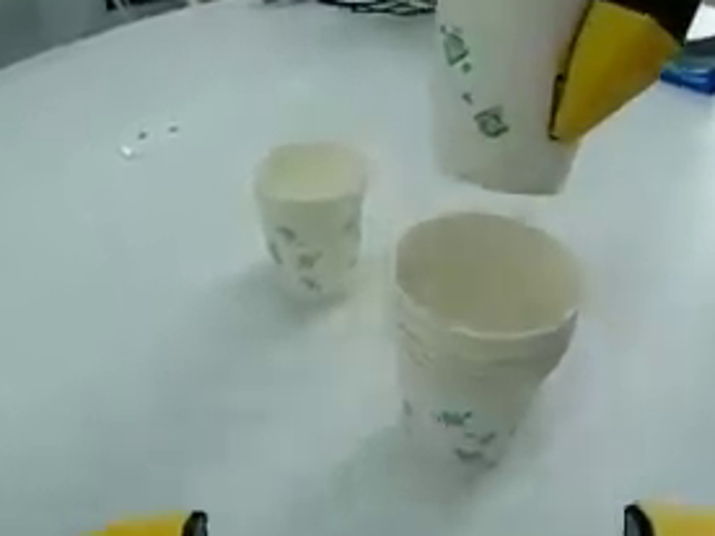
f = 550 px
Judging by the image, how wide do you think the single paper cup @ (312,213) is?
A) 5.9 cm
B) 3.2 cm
A)
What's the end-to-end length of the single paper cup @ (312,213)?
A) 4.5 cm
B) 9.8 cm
B)
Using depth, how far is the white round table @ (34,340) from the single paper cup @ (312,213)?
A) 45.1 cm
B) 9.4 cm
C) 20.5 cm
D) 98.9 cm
C)
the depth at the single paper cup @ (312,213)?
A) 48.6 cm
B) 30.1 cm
B)
